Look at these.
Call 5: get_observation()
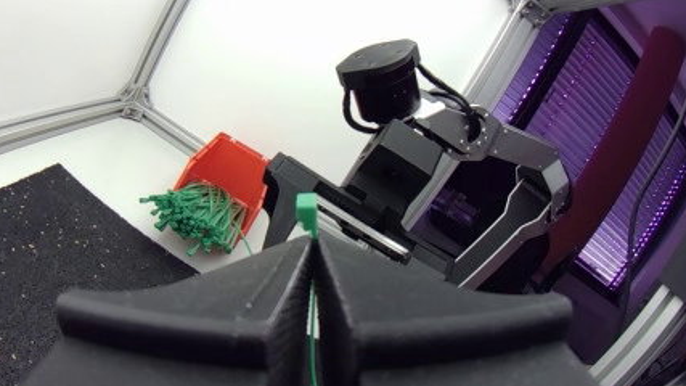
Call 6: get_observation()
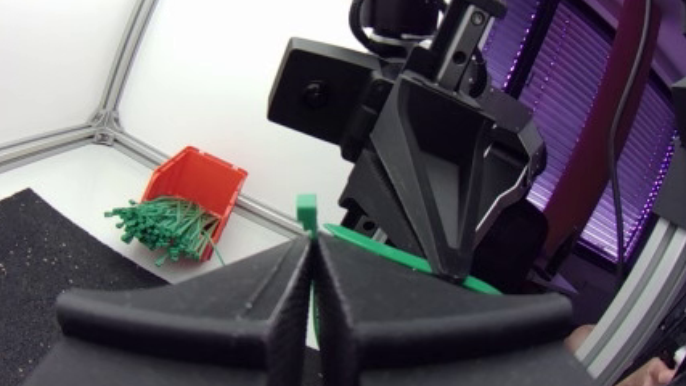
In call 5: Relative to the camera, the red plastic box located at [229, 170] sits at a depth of 75.7 cm.
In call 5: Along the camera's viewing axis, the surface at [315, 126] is 83.7 cm out.
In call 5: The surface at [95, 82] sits 63.9 cm from the camera.
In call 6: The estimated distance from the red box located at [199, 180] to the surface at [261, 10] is 40.5 cm.
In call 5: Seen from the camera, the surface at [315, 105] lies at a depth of 82.0 cm.
